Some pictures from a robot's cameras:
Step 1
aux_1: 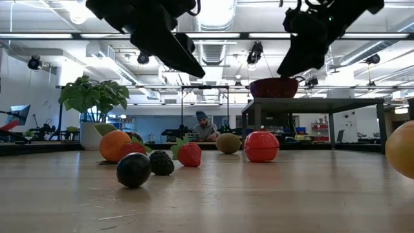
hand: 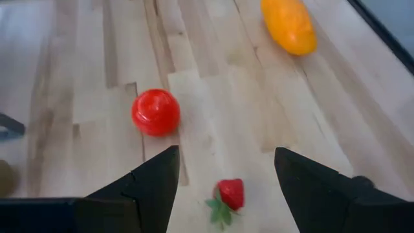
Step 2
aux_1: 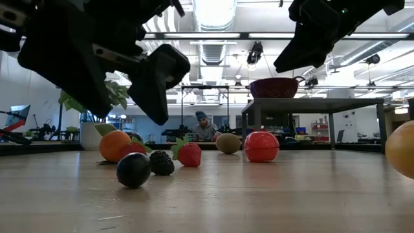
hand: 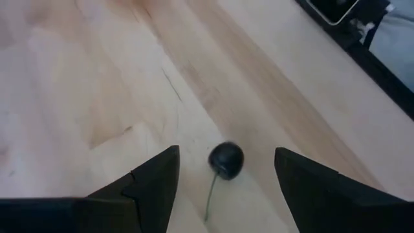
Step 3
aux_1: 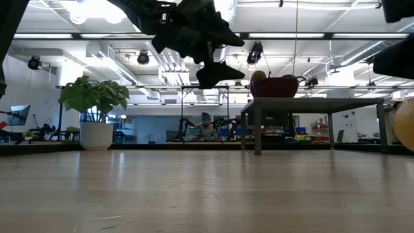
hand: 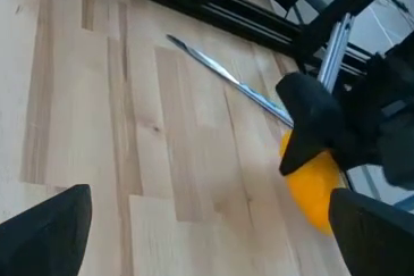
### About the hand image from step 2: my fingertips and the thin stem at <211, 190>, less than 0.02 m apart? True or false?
False.

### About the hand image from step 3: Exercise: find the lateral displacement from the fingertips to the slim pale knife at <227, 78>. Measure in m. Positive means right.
+0.050

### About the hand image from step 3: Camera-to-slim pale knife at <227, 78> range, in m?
0.471

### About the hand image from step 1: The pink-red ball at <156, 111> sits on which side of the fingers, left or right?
left

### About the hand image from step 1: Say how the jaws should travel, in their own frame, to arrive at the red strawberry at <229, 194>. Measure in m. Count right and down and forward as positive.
+0.009, +0.078, +0.064

